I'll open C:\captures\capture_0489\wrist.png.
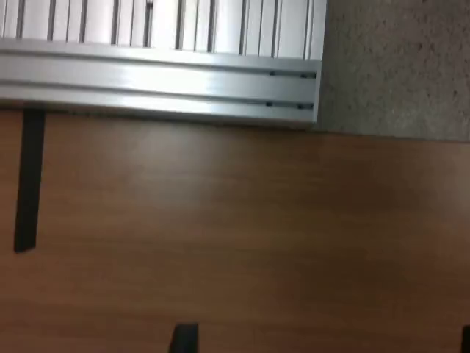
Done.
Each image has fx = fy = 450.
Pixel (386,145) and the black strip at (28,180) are 381 millimeters apart.
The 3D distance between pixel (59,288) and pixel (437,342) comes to 403 millimeters.
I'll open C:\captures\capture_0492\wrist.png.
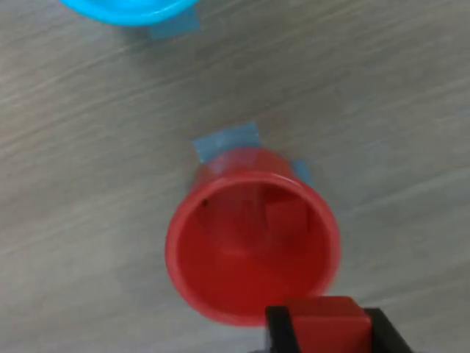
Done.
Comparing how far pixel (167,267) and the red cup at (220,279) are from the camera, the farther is the red cup at (220,279).
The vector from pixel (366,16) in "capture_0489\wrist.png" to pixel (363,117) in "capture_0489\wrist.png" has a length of 270 millimeters.
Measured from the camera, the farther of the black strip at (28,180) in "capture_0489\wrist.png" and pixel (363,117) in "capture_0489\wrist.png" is pixel (363,117) in "capture_0489\wrist.png".
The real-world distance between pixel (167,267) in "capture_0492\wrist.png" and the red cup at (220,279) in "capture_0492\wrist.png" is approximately 50 millimeters.
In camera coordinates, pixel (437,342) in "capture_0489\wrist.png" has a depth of 476 millimeters.
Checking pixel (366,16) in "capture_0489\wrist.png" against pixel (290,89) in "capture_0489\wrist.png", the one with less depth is pixel (290,89) in "capture_0489\wrist.png".
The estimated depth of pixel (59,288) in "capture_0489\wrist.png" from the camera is 481 millimeters.
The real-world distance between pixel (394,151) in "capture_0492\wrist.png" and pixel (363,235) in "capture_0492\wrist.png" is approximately 63 millimeters.
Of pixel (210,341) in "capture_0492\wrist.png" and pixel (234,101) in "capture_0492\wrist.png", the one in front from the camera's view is pixel (234,101) in "capture_0492\wrist.png".
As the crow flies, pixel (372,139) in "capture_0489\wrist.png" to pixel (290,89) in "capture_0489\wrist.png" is 117 millimeters.
